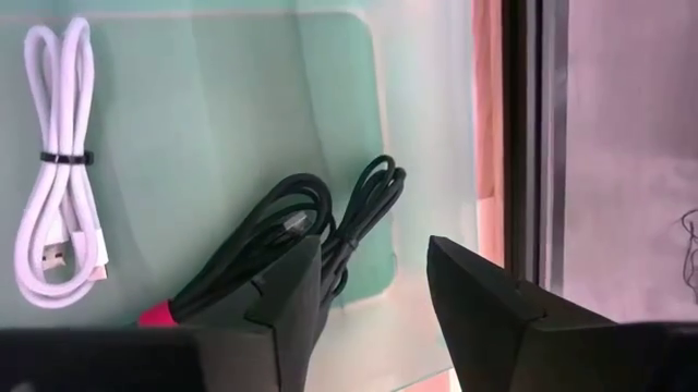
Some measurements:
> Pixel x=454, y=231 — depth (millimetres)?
approximately 236 millimetres
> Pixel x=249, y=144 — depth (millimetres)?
approximately 180 millimetres
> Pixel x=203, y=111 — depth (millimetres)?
approximately 170 millimetres
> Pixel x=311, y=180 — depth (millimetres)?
approximately 181 millimetres
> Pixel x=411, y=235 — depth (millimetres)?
approximately 225 millimetres
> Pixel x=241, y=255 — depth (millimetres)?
approximately 170 millimetres
